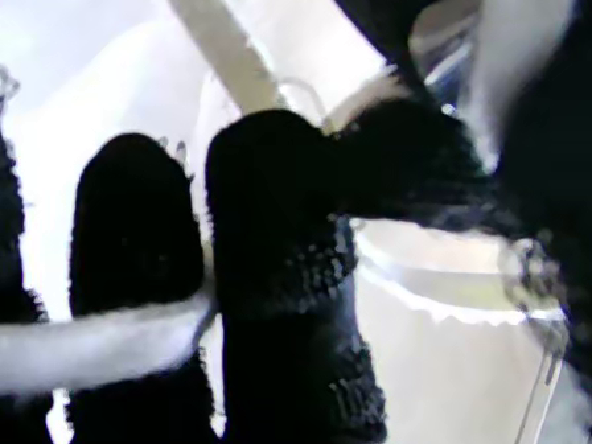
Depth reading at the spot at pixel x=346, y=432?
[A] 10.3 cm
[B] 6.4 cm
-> A
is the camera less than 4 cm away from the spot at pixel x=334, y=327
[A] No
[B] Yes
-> A
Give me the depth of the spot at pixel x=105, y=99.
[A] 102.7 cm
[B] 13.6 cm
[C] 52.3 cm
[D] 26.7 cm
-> C
